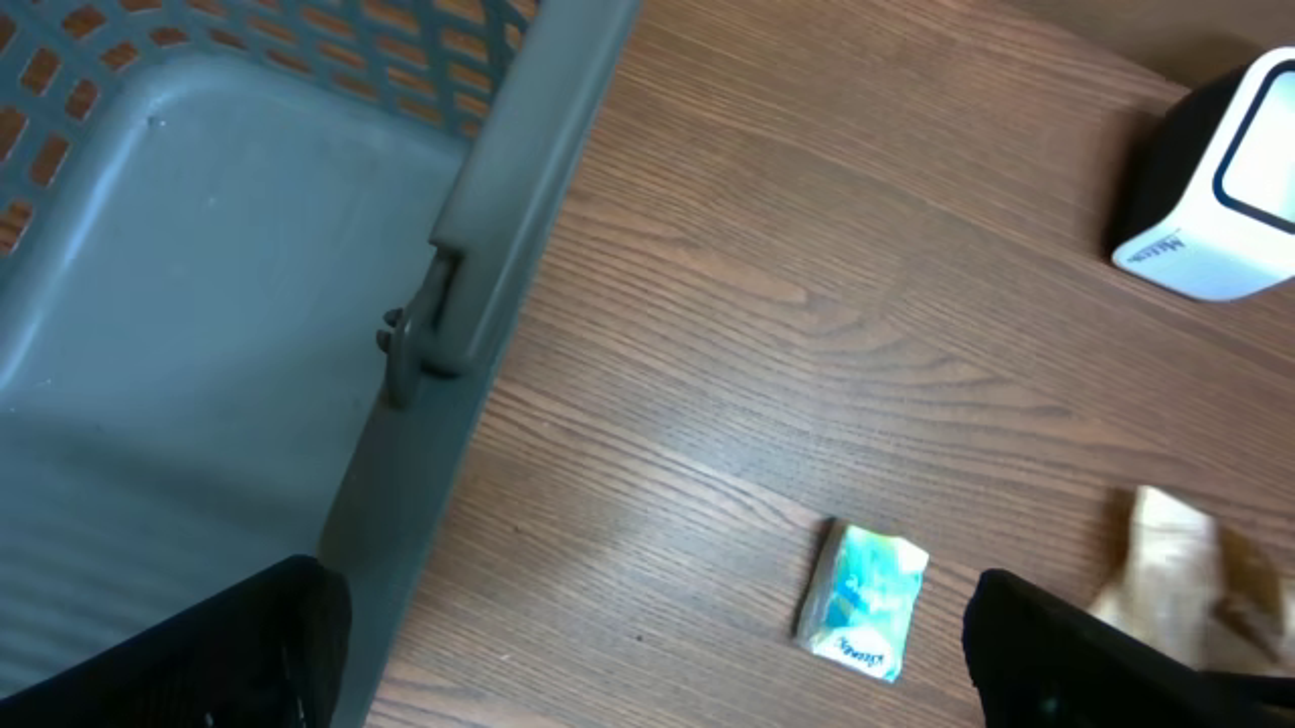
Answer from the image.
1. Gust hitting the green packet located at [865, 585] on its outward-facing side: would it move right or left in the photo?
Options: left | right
left
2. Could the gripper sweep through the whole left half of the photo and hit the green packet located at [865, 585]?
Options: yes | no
no
